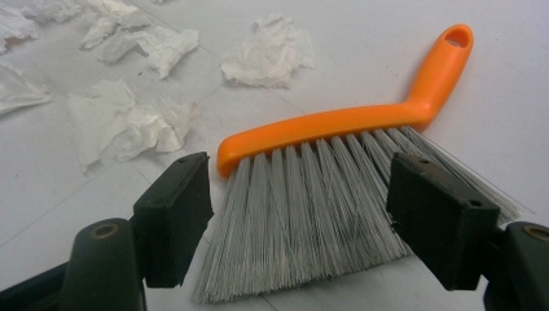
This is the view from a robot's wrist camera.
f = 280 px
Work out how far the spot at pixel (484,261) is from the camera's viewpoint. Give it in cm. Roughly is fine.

7

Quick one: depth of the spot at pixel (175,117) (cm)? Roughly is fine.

17

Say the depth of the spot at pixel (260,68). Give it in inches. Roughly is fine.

7

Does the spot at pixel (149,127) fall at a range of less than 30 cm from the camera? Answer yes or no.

yes

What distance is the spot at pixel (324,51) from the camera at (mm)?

204

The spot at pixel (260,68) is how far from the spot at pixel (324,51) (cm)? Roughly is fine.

5

